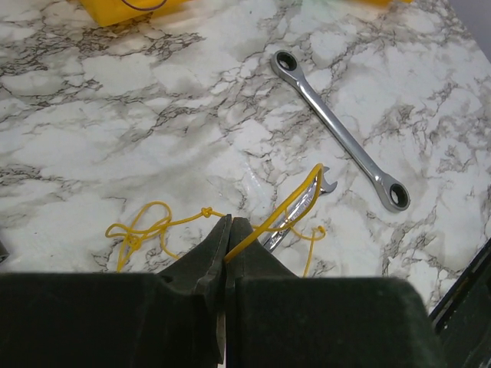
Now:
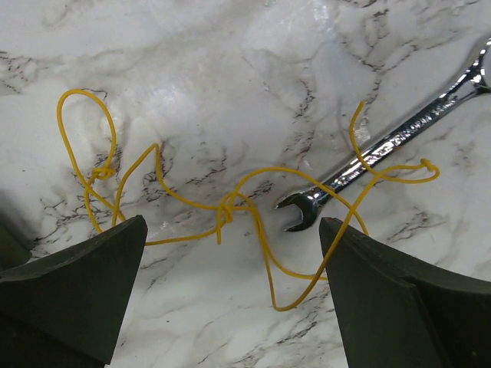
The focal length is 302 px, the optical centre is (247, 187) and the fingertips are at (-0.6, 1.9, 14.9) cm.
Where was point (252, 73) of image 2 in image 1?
[212, 187]
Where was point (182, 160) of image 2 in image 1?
[175, 238]
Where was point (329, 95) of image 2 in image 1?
[254, 197]
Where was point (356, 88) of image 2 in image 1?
[266, 193]
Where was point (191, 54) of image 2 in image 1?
[178, 178]
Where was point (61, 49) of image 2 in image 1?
[100, 175]
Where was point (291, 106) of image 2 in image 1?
[235, 204]
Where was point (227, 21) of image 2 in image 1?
[196, 162]
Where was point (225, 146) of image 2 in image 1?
[200, 228]
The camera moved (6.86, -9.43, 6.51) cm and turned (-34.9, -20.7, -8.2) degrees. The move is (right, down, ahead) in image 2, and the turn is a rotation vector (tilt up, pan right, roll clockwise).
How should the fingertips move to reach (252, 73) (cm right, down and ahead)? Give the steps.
In image 1: (212, 187)
Lens distortion: small
Corrected for the turn = (212, 187) rotated by (34.9, 20.7, 8.2) degrees = (348, -26)
Disparity in y = -26 - 73 = -99 px
Pixels from centre = -26 - 187 = -213 px
Depth = (focal length × move down - pixels from centre × move ahead) / disparity = (302 × (-9.43) - (-213) × 6.51) / (-99) = (-2847.86 - (-1386.63)) / (-99) = -1461.23 / (-99) = 14.8 cm
Right of the camera = (x - centre x) × depth / focal length = (252 - 247) × 14.8 / 302 = 0.2 cm
Down from the camera = (y - centre y) × depth / focal length = (73 - 187) × 14.8 / 302 = -5.6 cm
Offset = (right, down, depth) - fingertips = (0.2, -5.6, 14.8) - (-0.6, 1.9, 14.9) = (0.8, -7.5, -0.1) cm
Between the fingers? no
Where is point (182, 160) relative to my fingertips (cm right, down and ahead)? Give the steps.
In image 1: (175, 238)
Lens distortion: small
Corrected for the turn = (175, 238) rotated by (34.9, 20.7, 8.2) degrees = (295, 40)
Disparity in y = 40 - 160 = -120 px
Pixels from centre = 40 - 187 = -147 px
Depth = (focal length × move down - pixels from centre × move ahead) / disparity = (302 × (-9.43) - (-147) × 6.51) / (-120) = (-2847.86 - (-956.97)) / (-120) = -1890.89 / (-120) = 15.8 cm
Right of the camera = (x - centre x) × depth / focal length = (182 - 247) × 15.8 / 302 = -3.4 cm
Down from the camera = (y - centre y) × depth / focal length = (160 - 187) × 15.8 / 302 = -1.4 cm
Offset = (right, down, depth) - fingertips = (-3.4, -1.4, 15.8) - (-0.6, 1.9, 14.9) = (-2.8, -3.3, 0.9) cm
Between the fingers? no
